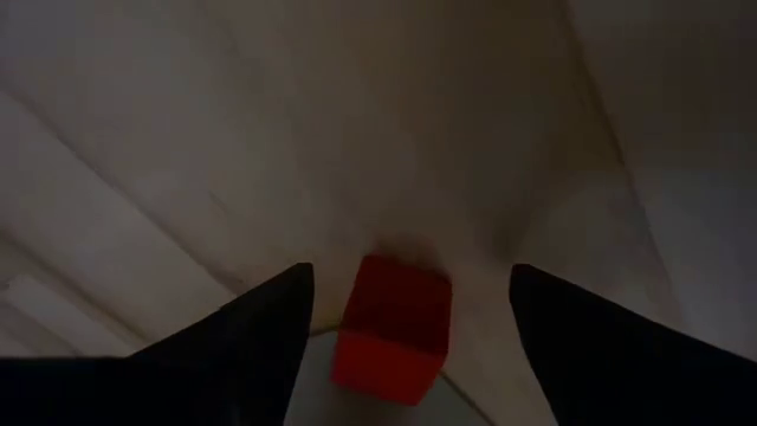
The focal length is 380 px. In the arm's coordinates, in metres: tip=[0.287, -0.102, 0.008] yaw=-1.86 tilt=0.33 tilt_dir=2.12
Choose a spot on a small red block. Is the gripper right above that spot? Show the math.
Small red block: pixel (394, 326)
Where the gripper would land: (423, 253)
Gap right in the image ≈ -0.004 m
Gap up in the image ≈ -0.007 m
Image right, in the arm's axes = (cos(yaw), sin(yaw)) = (cos(-1.86), sin(-1.86)) = (-0.285, -0.958)
Image up, in the arm's axes = (-sin(yaw), cos(yaw)) = (0.958, -0.285)
Move = gap right · image right + gap up · image up = -0.004 · (-0.285, -0.958) + (-0.007) · (0.958, -0.285) = (-0.006, 0.006) m
New position = tip + move = (0.287, -0.102) + (-0.006, 0.006) = (0.281, -0.096) m
Distance to move = √((-0.006)² + 0.006²) = 0.008 m
Lined up (within 0.02 m)? 0.008 < 0.02, so yes
